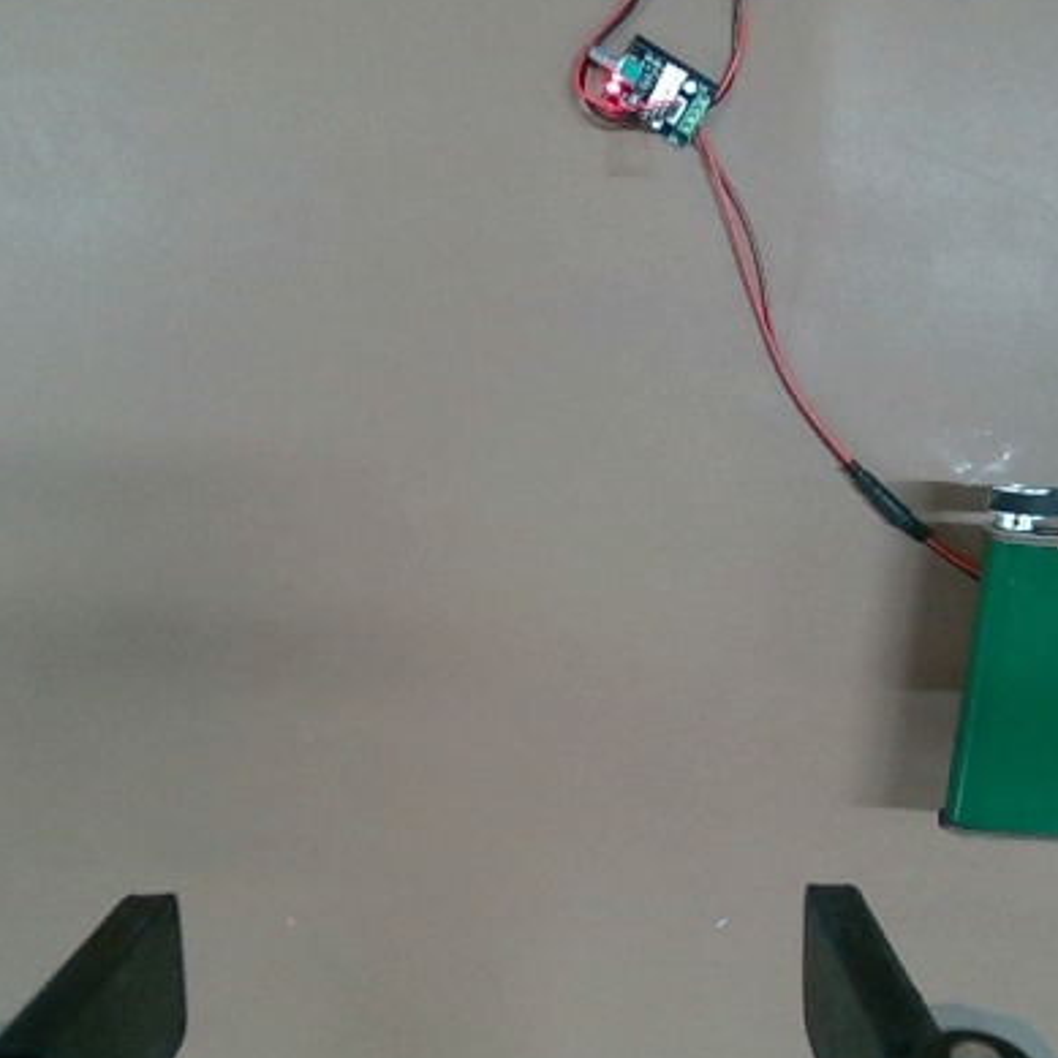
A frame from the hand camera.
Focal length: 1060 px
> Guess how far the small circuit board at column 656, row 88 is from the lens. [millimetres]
Approximately 519 millimetres.
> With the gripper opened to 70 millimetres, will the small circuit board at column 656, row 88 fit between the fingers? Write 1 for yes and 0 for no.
1
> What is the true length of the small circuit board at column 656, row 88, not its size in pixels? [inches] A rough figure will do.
It comes to about 2 inches.
